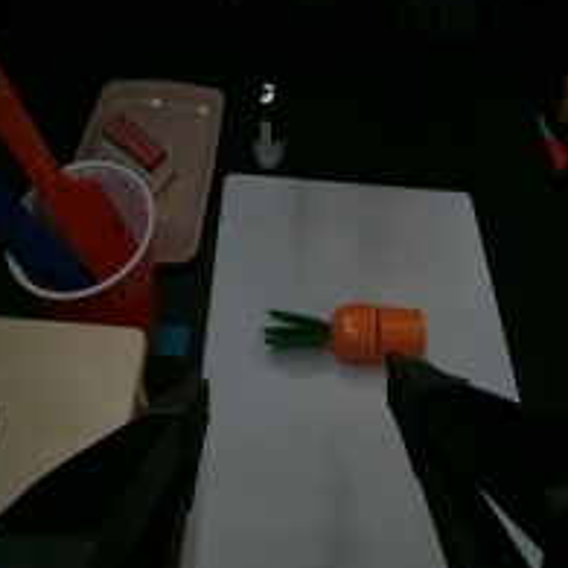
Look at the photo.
camera to the point at (36, 566) distance pls
[inches]

2.7 inches.

distance camera the carrot seen at (359, 330)
[inches]

13.9 inches.

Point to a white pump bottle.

This image doesn't seem to have a white pump bottle in it.

Is it more than 20 inches from the camera to the point at (62, 217)? True or false?

False.

